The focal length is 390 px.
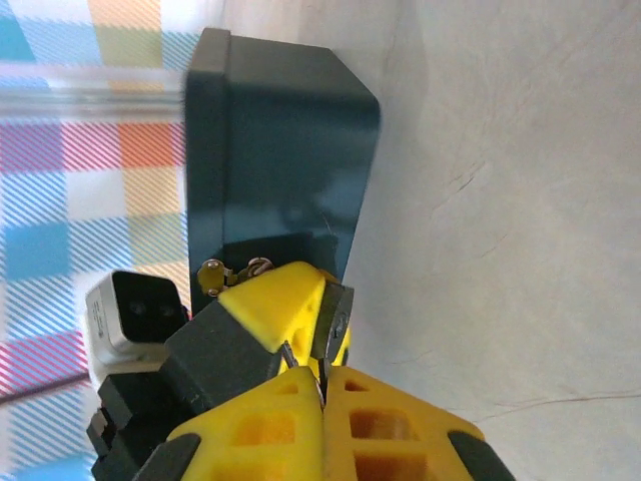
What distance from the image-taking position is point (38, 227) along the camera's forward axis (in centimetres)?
61.6

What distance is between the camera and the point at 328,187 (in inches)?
6.32

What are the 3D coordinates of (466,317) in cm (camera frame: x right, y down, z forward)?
(6.1, 3.1, 16.0)

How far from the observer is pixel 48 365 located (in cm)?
57.8

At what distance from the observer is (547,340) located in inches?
4.96

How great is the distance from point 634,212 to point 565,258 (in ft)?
0.075

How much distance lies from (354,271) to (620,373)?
156 mm

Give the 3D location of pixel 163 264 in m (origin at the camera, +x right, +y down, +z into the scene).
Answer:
(-0.258, 0.038, 0.666)

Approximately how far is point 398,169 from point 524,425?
11.9cm

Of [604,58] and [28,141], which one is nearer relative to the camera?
[604,58]

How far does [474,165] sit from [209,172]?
0.329 feet

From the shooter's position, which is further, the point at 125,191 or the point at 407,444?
the point at 125,191

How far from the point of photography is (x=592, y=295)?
0.364 feet

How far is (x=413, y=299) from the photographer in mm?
193

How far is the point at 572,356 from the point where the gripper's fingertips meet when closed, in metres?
0.081

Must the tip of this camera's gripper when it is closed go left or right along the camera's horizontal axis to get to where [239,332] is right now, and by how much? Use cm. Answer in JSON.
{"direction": "left", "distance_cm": 2.9}

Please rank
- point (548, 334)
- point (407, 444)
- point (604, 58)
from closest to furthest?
point (407, 444)
point (604, 58)
point (548, 334)

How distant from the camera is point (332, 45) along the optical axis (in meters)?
0.243

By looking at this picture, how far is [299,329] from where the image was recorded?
146mm

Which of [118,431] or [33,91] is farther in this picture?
[33,91]

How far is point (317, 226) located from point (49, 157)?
662 millimetres

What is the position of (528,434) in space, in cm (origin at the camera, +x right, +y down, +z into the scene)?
(7.5, 6.8, 13.7)

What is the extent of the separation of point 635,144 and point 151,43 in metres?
0.647

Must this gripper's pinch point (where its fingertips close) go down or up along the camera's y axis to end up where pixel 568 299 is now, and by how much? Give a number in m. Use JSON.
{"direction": "up", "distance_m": 0.018}

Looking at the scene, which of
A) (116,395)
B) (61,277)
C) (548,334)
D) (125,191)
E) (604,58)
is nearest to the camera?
(604,58)

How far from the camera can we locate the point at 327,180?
0.521 feet

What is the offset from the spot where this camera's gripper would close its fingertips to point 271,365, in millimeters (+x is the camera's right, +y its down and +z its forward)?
(-17, 7, 42)
